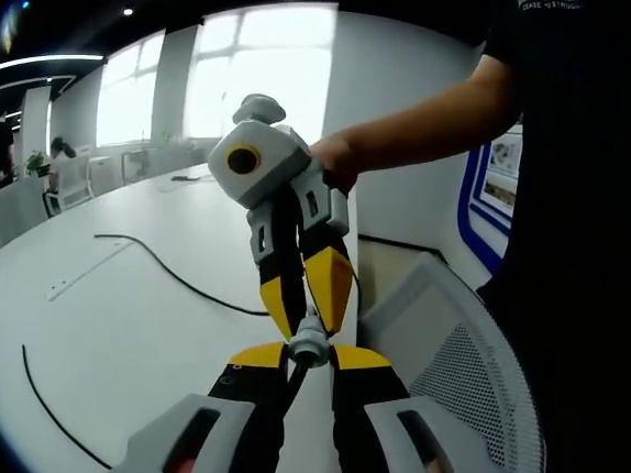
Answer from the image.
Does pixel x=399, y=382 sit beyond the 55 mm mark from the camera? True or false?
True
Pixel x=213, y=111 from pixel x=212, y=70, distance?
609 mm
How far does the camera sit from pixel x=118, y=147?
2755 mm
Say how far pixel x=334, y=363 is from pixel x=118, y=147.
4649 mm
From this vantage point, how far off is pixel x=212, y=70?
2272 mm
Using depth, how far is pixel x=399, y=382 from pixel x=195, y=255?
520 mm
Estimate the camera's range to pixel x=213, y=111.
2500 mm
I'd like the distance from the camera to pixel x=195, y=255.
489 mm
